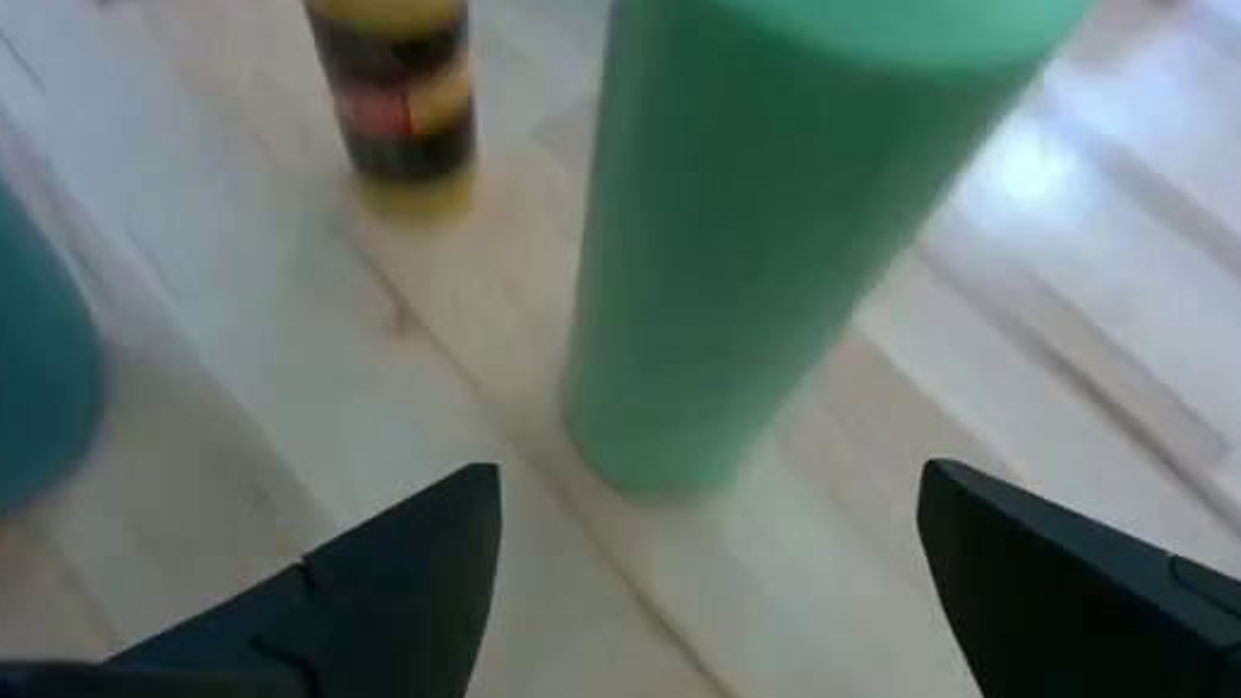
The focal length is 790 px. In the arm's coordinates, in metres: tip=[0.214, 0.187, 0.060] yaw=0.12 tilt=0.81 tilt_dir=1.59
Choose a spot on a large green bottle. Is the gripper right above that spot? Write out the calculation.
Large green bottle: pixel (822, 63)
Going straight down, the gripper lands at: (669, 591)
Error right in the picture ~ -0.002 m
Error up in the picture ~ 0.023 m
Picture right, in the arm's axes = (cos(yaw), sin(yaw)) = (cos(0.12), sin(0.12)) = (0.993, 0.120)
Picture up, in the arm's axes = (-sin(yaw), cos(yaw)) = (-0.120, 0.993)
Move = error right * picture right + error up * picture up = -0.002 * (0.993, 0.120) + 0.023 * (-0.120, 0.993) = (-0.005, 0.023) m
Target = tip + move = (0.214, 0.187) + (-0.005, 0.023) = (0.209, 0.210) m
Distance to move = sqrt((-0.005)**2 + 0.023**2) = 0.024 m
Lined up (within 0.02 m)? 0.024 >= 0.02, so no
